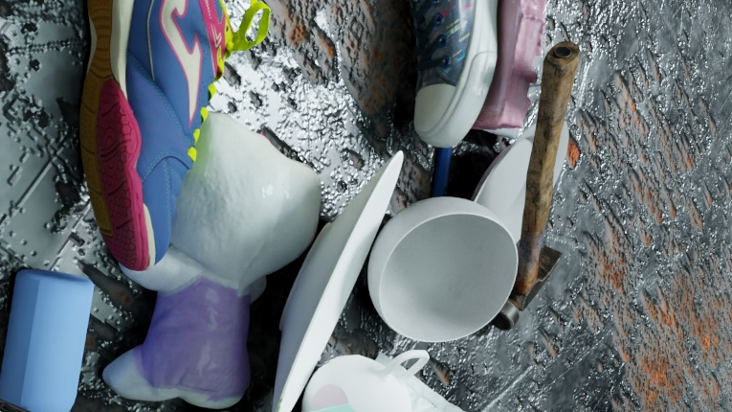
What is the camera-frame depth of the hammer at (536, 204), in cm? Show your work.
Edge pixels: (569, 41), (512, 326)
Actual span across the line of sight ≈ 27.5 cm
Span in the image = √((569 - 512)² + (326 - 41)²) = 291 px
Focal length ≈ 880 px
Depth = focal length × actual span / span in the image = 880 × 27.5 / 291 = 83.2 cm
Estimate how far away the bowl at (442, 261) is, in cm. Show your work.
Edge pixels: (367, 270), (517, 270)
Actual span across the line of sight ≈ 13.5 cm
Span in the image = 517 - 367 = 150 px
Depth = focal length × actual span / span in the image = 880 × 13.5 / 150 = 79.2 cm
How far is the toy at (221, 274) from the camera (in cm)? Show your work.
Edge pixels: (267, 139), (151, 402)
Actual span across the line of sight ≈ 20.4 cm
Span in the image = √((267 - 151)² + (402 - 139)²) = 287 px
Depth = focal length × actual span / span in the image = 880 × 20.4 / 287 = 62.6 cm
